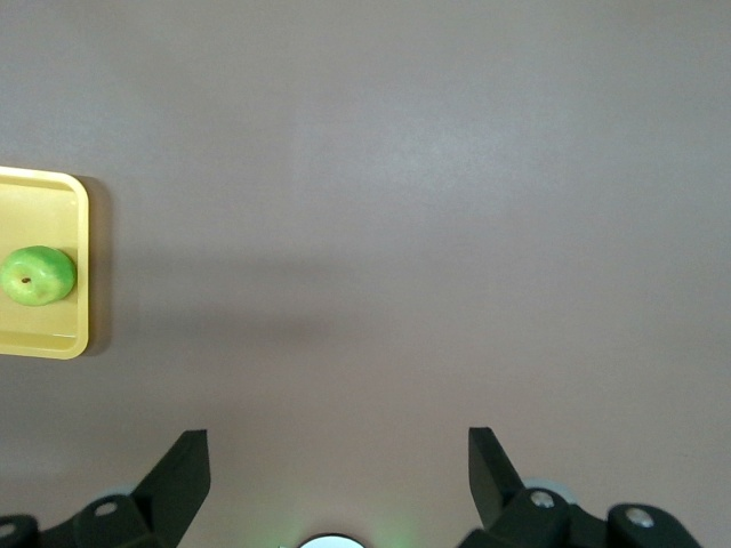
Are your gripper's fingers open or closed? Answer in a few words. Wide open
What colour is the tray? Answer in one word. Yellow
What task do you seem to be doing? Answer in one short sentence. I seem to be picking up an apple or placing one in a tray.
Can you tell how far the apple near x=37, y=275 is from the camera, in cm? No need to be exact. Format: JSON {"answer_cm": 57}
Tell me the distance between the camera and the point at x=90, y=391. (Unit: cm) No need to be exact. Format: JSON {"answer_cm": 67}
